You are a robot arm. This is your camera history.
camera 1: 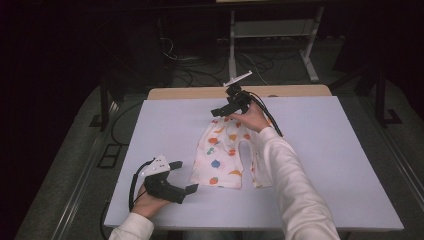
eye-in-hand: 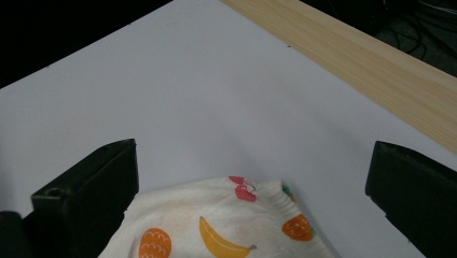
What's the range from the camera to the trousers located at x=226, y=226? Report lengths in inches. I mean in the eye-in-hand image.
about 6.7 in
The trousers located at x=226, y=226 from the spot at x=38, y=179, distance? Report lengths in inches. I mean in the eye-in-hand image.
about 7.4 in
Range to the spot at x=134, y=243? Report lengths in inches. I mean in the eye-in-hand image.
about 6.8 in
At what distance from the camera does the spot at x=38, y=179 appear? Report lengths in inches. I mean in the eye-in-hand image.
about 8.7 in
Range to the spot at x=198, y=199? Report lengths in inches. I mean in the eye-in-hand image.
about 7.1 in
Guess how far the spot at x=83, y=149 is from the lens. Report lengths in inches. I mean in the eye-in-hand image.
about 9.1 in
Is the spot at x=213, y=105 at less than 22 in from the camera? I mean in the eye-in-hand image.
yes
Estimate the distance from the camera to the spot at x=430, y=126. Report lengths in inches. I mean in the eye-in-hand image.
about 8.4 in
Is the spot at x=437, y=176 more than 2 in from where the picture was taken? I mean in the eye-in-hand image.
yes
